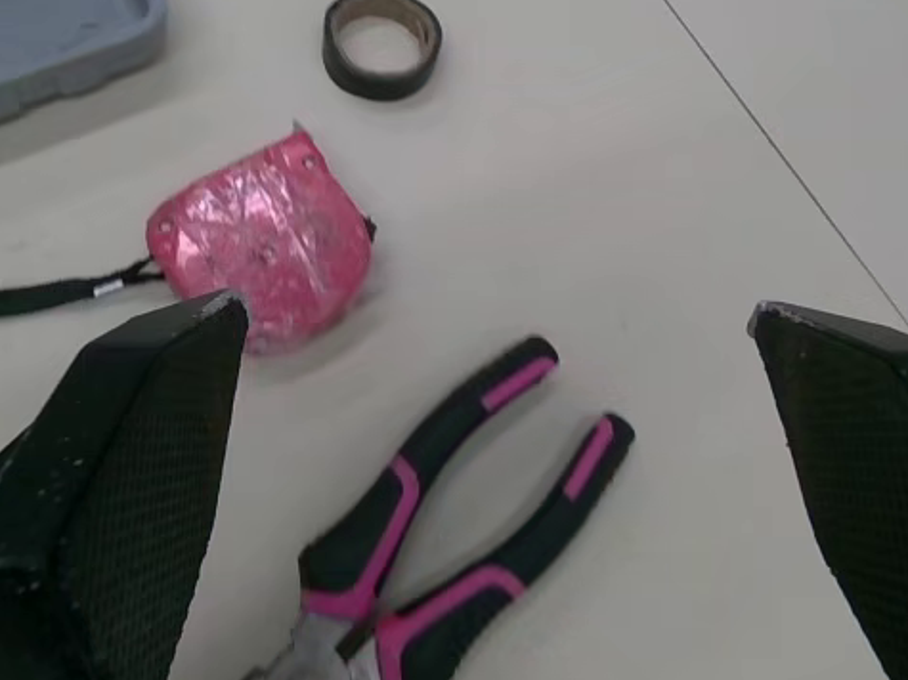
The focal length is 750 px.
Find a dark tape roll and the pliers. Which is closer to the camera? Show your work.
Dark tape roll: pixel (394, 4), depth ~ 26.7 cm
Pliers: pixel (356, 654), depth ~ 18.3 cm
Depths: 18.3 < 26.7
Answer: pliers
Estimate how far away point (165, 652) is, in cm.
7.3
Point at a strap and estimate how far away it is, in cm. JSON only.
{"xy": [12, 300], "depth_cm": 20.7}
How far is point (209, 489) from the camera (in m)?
0.086
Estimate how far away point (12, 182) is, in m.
0.219
